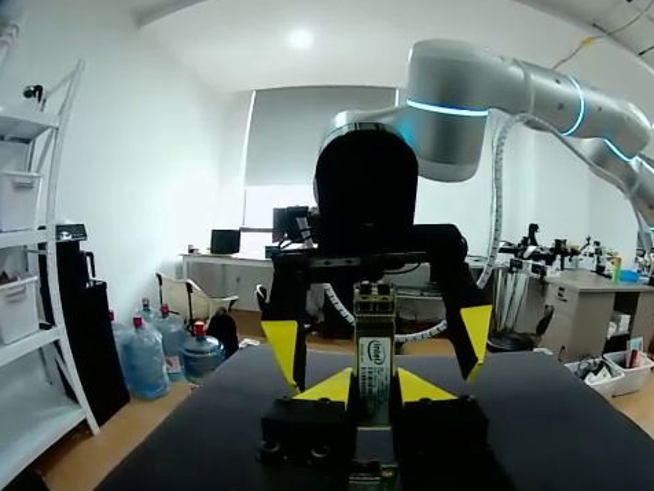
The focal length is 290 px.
Depth ordering question: point column 430, row 44 in front of point column 612, row 370 relative to the camera?
yep
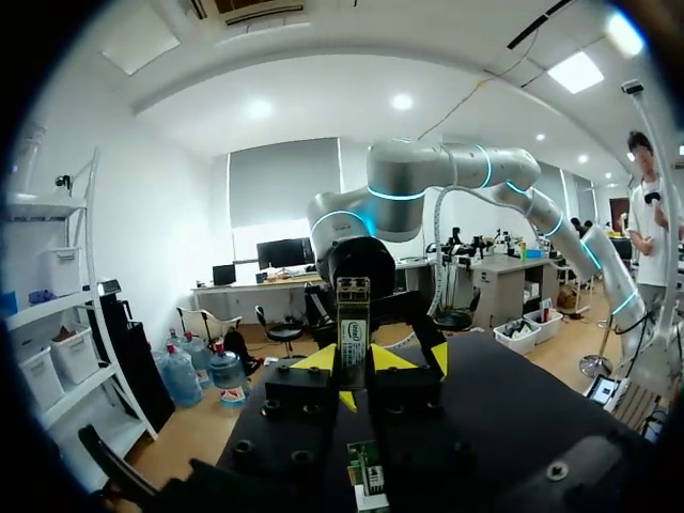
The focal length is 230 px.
Depth ordering question: point column 299, row 278 in front of point column 479, row 406 relative to the camera?
nope
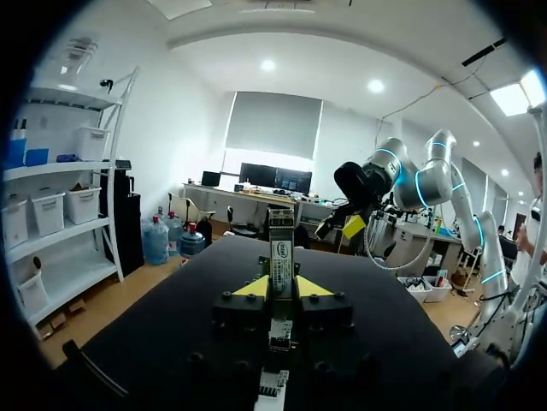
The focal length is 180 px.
Depth ordering question: point column 248, row 83 in front of point column 368, row 86 relative to the camera?
nope
